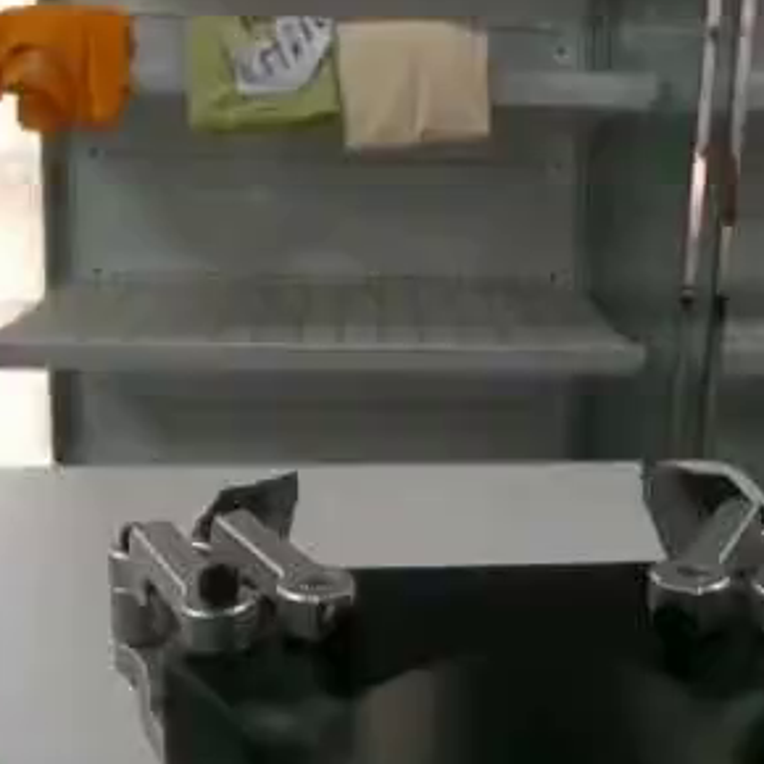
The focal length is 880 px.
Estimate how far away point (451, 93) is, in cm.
112.1
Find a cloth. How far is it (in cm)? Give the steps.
Pixel: (56, 48)
Edges: (55, 3), (55, 130)
Span in pixels = 130 - 3 = 127 px
Actual span ≈ 15.3 cm
Distance from the camera = focal length * actual span / span in pixels = 880 * 15.3 / 127 = 106.0 cm
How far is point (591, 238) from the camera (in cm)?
152.7
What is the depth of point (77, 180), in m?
1.471
